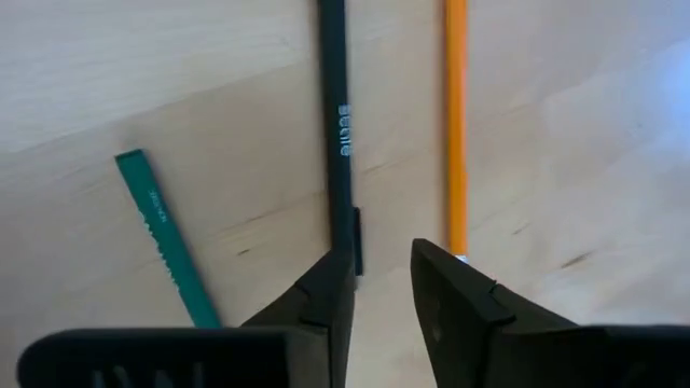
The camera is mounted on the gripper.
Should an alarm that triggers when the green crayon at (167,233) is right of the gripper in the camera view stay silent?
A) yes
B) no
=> A)
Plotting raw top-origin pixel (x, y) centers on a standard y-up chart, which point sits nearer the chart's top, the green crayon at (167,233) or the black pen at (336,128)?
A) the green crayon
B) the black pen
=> A)
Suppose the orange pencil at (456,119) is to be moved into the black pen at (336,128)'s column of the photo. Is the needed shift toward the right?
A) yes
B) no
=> B)
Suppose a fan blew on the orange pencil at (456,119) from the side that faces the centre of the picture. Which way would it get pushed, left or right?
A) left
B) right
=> B)
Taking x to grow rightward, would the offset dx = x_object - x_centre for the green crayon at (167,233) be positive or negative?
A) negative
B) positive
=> A)
